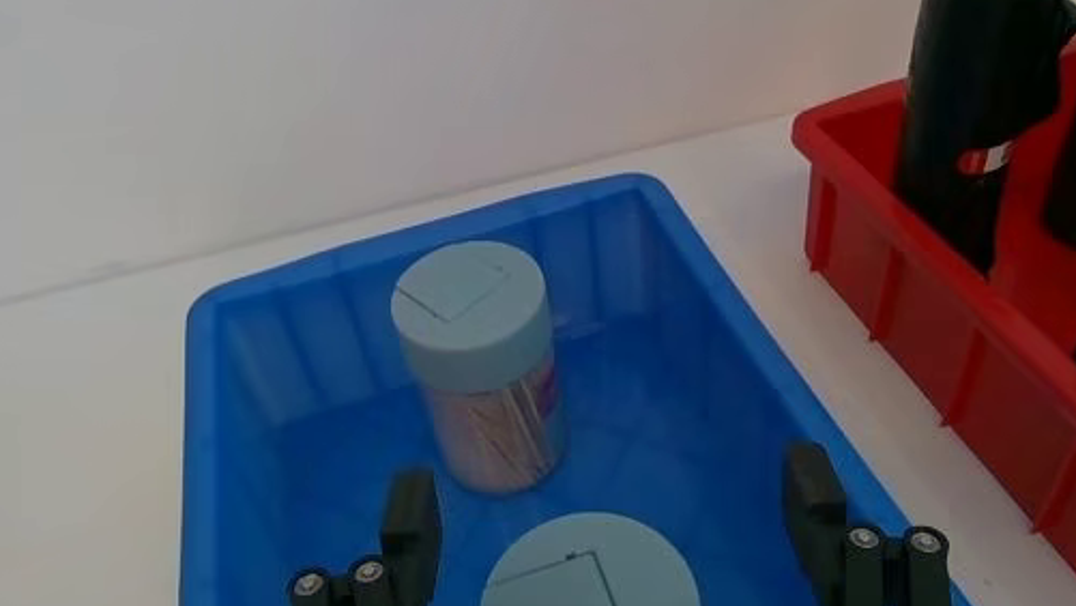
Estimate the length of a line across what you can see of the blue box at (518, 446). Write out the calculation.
Physical size ≈ 17.9 cm
Edge pixels: (182, 483), (825, 414)
Size in pixels = √((825 − 182)² + (483 − 414)²) = 647 px
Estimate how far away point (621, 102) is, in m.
0.452
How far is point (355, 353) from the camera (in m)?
0.324
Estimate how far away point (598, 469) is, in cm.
30.7
